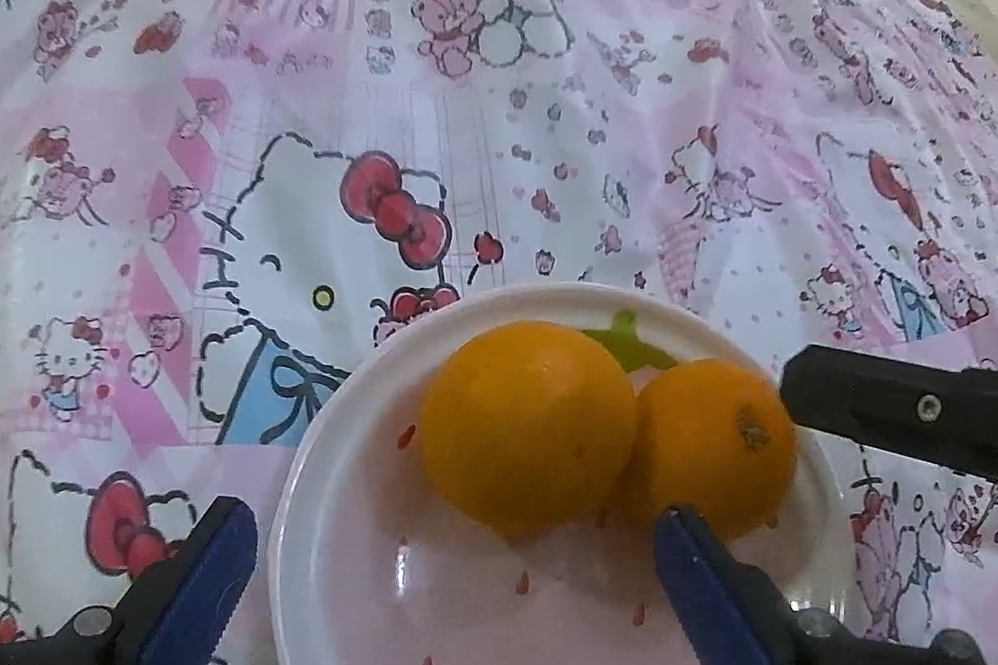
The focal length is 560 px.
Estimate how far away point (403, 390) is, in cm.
17.7
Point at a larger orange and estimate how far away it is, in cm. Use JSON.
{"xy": [528, 419], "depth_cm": 14.1}
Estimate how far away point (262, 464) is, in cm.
16.4
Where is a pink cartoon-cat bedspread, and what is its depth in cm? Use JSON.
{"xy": [311, 75], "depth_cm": 23.7}
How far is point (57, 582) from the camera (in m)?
0.125
